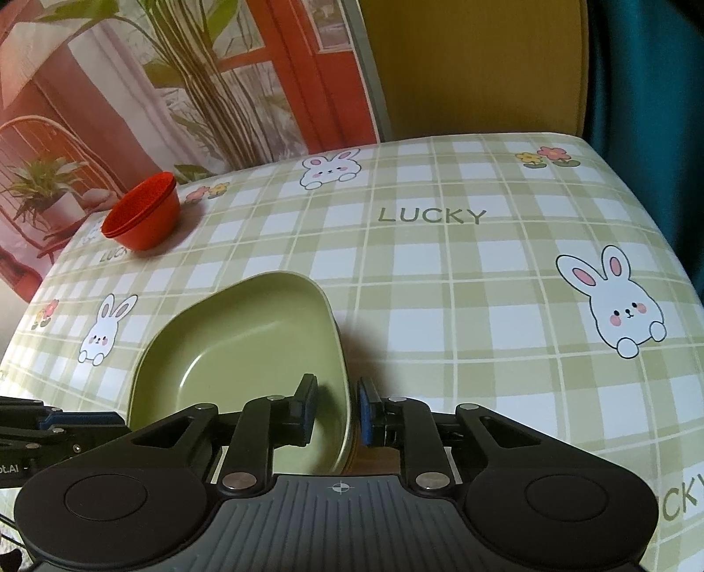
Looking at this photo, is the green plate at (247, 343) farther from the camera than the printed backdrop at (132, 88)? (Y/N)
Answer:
N
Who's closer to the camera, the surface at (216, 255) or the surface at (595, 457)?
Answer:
the surface at (595, 457)
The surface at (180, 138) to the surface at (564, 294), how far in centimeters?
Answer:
56.2 centimetres
